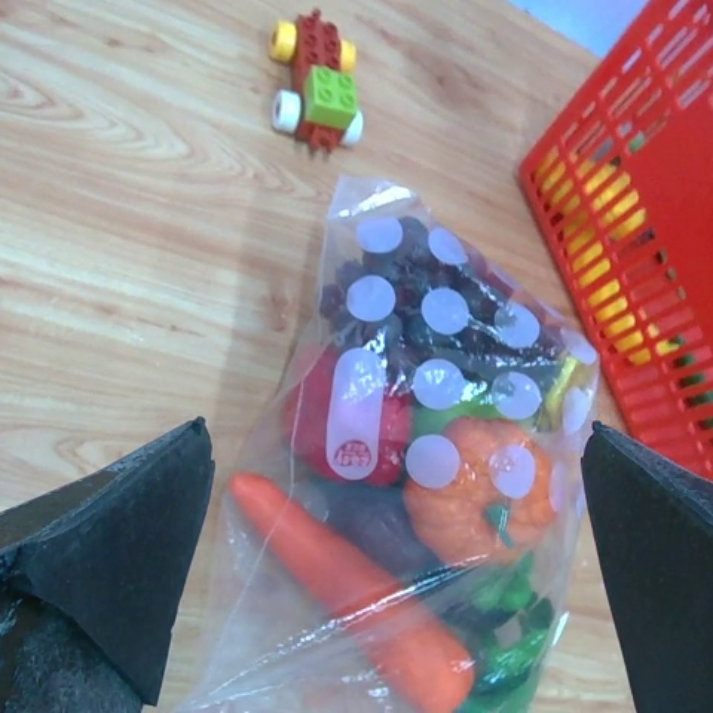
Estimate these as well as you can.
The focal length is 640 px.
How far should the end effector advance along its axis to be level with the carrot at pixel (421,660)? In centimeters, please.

Approx. 1.0 cm.

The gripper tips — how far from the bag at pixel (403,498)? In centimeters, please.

Approx. 17.7 cm.

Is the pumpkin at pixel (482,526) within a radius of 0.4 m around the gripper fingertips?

Yes.

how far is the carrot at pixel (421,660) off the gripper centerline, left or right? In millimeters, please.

Right: 11 mm.

